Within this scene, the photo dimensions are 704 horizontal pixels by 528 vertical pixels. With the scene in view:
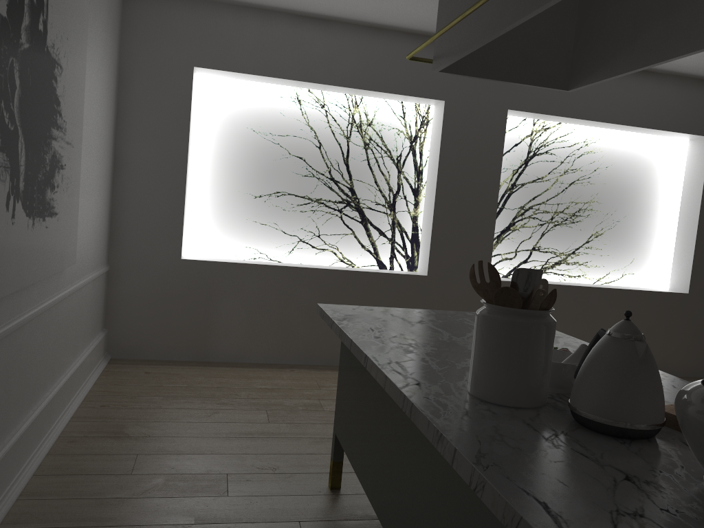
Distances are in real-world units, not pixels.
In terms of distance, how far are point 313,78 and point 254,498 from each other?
111 inches

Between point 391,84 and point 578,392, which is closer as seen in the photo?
point 578,392

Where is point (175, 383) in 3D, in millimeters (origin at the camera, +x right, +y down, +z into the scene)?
(-1045, 707, 3612)

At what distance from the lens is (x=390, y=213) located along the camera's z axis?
4.77 m

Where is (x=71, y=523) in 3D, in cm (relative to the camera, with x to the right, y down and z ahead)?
(-93, 86, 201)

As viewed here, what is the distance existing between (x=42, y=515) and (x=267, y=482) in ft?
2.64

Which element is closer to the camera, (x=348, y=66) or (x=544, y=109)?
(x=348, y=66)

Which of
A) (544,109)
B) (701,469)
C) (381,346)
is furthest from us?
(544,109)

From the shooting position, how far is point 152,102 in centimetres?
393

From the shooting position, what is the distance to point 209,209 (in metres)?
4.47

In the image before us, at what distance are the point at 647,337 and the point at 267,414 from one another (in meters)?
3.31

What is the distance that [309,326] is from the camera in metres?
4.31

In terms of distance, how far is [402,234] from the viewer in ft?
15.8

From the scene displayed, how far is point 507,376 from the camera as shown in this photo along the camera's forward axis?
1.28 meters

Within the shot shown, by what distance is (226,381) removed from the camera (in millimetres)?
3731

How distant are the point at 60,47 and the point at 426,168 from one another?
3.00 meters

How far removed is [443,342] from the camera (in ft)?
6.23

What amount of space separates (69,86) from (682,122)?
4405 mm

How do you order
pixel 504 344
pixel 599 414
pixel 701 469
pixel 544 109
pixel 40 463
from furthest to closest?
1. pixel 544 109
2. pixel 40 463
3. pixel 504 344
4. pixel 599 414
5. pixel 701 469

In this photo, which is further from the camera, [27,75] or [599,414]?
[27,75]

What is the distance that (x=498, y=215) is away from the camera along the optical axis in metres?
4.97

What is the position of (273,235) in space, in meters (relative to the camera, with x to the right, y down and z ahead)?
(-0.59, -0.21, 4.59)

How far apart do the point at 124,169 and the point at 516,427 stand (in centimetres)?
343
